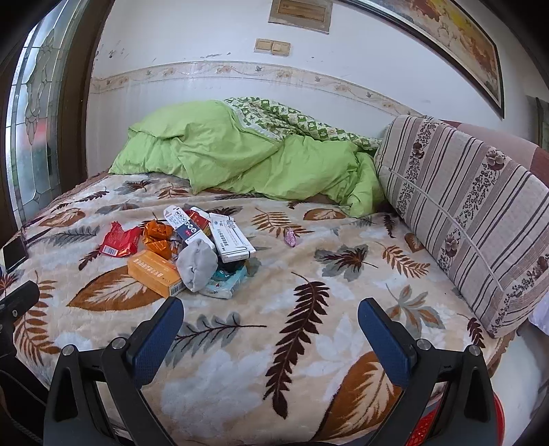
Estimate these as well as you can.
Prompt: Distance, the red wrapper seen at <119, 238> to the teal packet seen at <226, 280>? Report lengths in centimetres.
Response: Somewhere around 25.4 cm.

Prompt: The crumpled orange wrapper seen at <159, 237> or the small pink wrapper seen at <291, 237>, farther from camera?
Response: Probably the small pink wrapper.

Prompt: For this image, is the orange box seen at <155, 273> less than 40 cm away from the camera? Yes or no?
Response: Yes

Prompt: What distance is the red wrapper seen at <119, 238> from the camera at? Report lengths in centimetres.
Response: About 34.6 cm from the camera.

